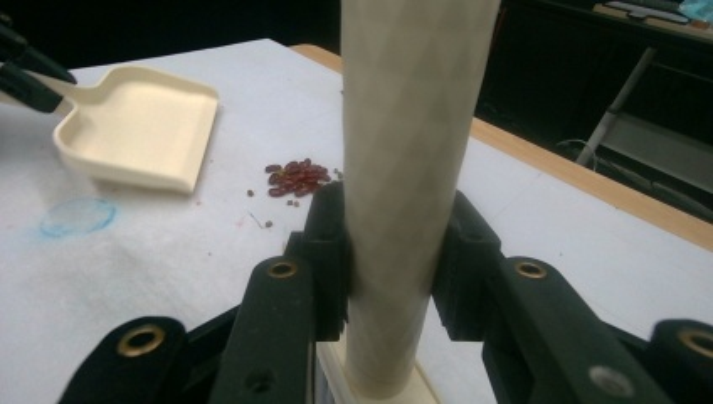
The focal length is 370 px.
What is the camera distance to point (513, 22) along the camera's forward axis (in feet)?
5.485

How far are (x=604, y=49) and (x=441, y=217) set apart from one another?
169.2 centimetres

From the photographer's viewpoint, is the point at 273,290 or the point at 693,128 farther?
the point at 693,128

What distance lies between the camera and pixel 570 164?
0.471m

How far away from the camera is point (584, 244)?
0.324m

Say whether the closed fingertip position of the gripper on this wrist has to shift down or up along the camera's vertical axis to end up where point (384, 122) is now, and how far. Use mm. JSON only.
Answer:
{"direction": "up", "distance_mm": 20}

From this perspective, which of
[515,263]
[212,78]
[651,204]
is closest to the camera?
[515,263]

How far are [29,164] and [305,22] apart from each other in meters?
1.317

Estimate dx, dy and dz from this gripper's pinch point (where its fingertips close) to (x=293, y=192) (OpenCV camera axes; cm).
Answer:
(-6.5, -1.5, 21.9)

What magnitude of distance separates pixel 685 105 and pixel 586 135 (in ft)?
1.051

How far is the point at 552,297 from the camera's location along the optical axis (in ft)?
0.207

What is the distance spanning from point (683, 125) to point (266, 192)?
159.2 centimetres

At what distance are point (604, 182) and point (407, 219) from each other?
0.474 meters

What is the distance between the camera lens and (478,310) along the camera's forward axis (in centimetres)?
8.0

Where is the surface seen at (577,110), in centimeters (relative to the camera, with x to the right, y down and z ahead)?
(92.8, -38.3, 152.0)

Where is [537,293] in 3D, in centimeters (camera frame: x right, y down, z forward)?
(3.2, 1.6, 6.4)

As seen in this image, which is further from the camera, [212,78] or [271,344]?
[212,78]

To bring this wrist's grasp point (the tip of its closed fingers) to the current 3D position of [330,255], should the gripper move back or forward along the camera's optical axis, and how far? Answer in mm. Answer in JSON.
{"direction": "back", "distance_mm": 36}

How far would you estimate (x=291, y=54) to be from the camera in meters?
0.601

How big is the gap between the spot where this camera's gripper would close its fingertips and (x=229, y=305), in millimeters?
165

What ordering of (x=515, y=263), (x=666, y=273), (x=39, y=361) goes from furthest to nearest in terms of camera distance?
1. (x=666, y=273)
2. (x=39, y=361)
3. (x=515, y=263)

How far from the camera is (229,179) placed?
1.099 ft

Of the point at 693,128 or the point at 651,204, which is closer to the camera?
the point at 651,204

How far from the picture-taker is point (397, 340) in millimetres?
97

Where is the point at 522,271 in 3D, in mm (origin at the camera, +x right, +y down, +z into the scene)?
(32, 14, 71)

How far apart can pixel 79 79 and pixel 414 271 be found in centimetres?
54.0

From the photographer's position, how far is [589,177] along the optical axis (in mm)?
449
